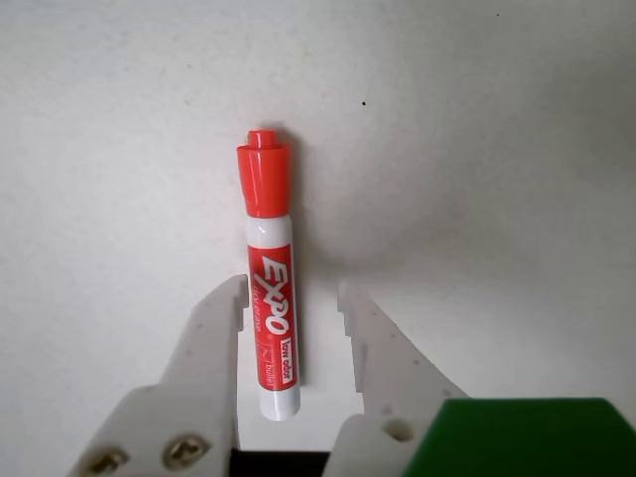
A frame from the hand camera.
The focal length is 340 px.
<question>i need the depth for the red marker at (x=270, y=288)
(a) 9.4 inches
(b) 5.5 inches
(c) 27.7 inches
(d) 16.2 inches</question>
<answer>b</answer>
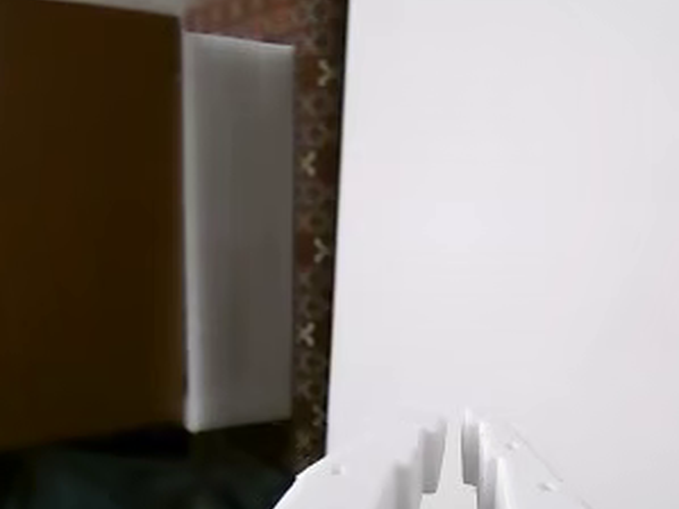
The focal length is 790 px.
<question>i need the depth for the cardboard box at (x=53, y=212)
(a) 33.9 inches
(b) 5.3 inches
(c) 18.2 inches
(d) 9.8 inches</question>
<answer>a</answer>
